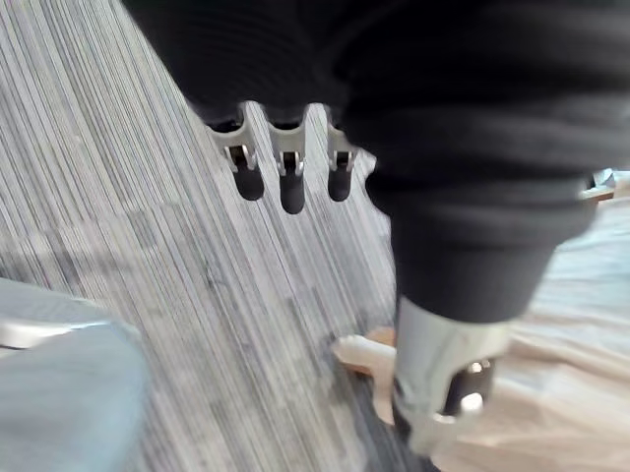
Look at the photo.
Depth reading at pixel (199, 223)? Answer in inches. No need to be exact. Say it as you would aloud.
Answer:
twenty-four inches
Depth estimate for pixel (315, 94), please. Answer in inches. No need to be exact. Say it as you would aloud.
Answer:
three inches
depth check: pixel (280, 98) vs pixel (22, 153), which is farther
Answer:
pixel (22, 153)
